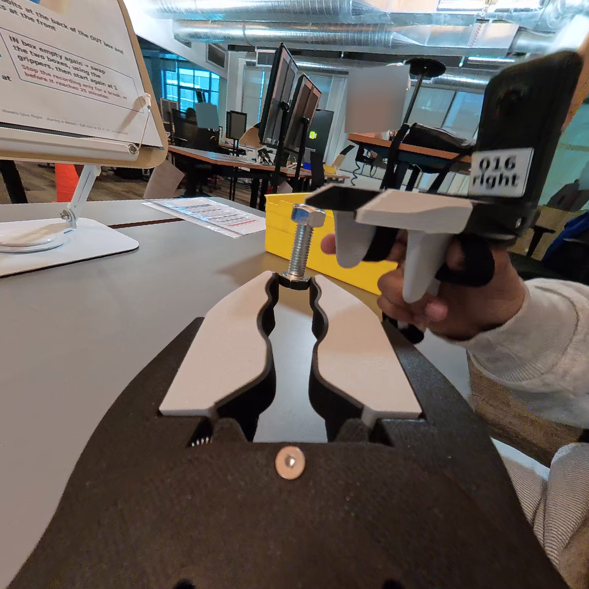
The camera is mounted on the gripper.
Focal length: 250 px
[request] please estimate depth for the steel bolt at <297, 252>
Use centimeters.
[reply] Somewhere near 12.9 centimeters.
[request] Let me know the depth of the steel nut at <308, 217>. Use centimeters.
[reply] It's about 11.9 centimeters away.
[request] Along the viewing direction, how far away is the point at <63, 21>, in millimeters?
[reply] Maybe 262 millimeters.
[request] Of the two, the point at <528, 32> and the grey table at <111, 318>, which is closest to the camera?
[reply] The grey table at <111, 318>, I think.
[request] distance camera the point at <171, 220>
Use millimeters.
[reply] 540 millimeters or so.
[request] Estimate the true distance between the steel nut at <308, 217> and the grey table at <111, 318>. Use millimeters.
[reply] Around 235 millimeters.
